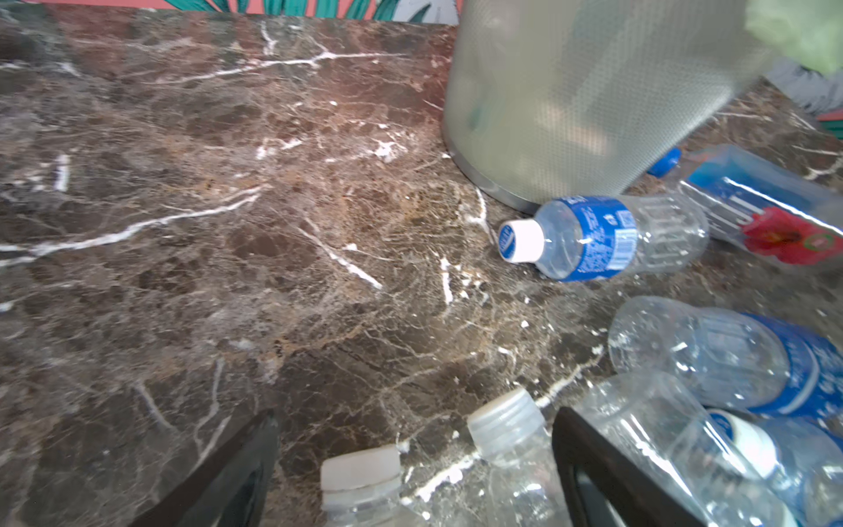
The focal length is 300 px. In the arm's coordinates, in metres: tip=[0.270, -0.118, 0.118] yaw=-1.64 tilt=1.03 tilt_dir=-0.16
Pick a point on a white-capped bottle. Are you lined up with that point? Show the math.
White-capped bottle: pixel (525, 500)
Going straight down, the gripper lands at: (383, 438)
Offset right in the picture ≈ 0.088 m
Offset up in the picture ≈ -0.031 m
Picture right, in the arm's axes = (cos(yaw), sin(yaw)) = (cos(-1.64), sin(-1.64)) = (-0.069, -0.998)
Picture up, in the arm's axes = (-sin(yaw), cos(yaw)) = (0.998, -0.069)
Move = offset right × picture right + offset up × picture up = 0.088 × (-0.069, -0.998) + (-0.031) × (0.998, -0.069) = (-0.037, -0.086) m
Goal = tip + move = (0.270, -0.118) + (-0.037, -0.086) = (0.233, -0.204) m
Distance to move = √((-0.037)² + (-0.086)²) = 0.094 m
Lined up (within 0.02 m)? 0.094 ≥ 0.02, so no
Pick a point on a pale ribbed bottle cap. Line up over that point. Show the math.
Pale ribbed bottle cap: pixel (510, 418)
Going straight down, the gripper lands at: (383, 438)
Offset right in the picture ≈ 0.062 m
Offset up in the picture ≈ 0.007 m
Picture right, in the arm's axes = (cos(yaw), sin(yaw)) = (cos(-1.64), sin(-1.64)) = (-0.069, -0.998)
Picture up, in the arm's axes = (-sin(yaw), cos(yaw)) = (0.998, -0.069)
Move = offset right × picture right + offset up × picture up = 0.062 × (-0.069, -0.998) + 0.007 × (0.998, -0.069) = (0.003, -0.062) m
Goal = tip + move = (0.270, -0.118) + (0.003, -0.062) = (0.273, -0.180) m
Distance to move = √(0.003² + (-0.062)²) = 0.062 m
Lined up already (within 0.02 m)? 0.062 ≥ 0.02, so no
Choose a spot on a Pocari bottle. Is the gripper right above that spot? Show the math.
Pocari bottle: pixel (751, 363)
Going straight down, the gripper lands at: (383, 438)
Offset right in the picture ≈ 0.221 m
Offset up in the picture ≈ 0.034 m
Picture right, in the arm's axes = (cos(yaw), sin(yaw)) = (cos(-1.64), sin(-1.64)) = (-0.069, -0.998)
Picture up, in the arm's axes = (-sin(yaw), cos(yaw)) = (0.998, -0.069)
Move = offset right × picture right + offset up × picture up = 0.221 × (-0.069, -0.998) + 0.034 × (0.998, -0.069) = (0.019, -0.223) m
Goal = tip + move = (0.270, -0.118) + (0.019, -0.223) = (0.289, -0.341) m
Distance to move = √(0.019² + (-0.223)²) = 0.224 m
Lined up (within 0.02 m)? 0.224 ≥ 0.02, so no
